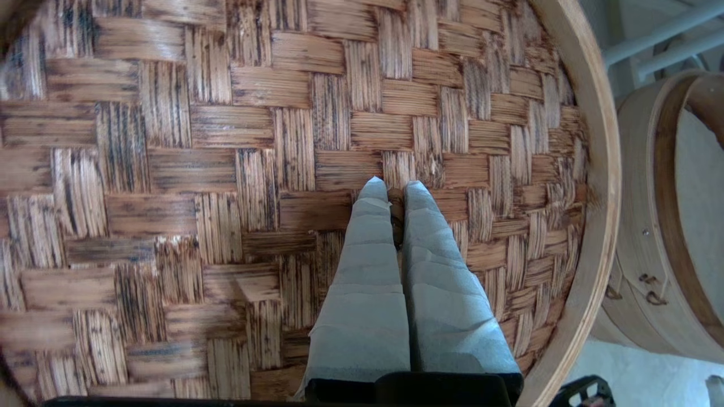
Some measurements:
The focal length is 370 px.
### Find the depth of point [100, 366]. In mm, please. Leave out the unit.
107

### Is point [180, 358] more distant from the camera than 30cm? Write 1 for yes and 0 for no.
0

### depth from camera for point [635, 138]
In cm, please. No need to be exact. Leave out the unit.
29

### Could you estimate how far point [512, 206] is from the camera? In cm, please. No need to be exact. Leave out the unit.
17

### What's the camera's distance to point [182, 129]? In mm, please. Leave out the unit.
111

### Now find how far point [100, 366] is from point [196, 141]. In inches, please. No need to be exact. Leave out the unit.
3

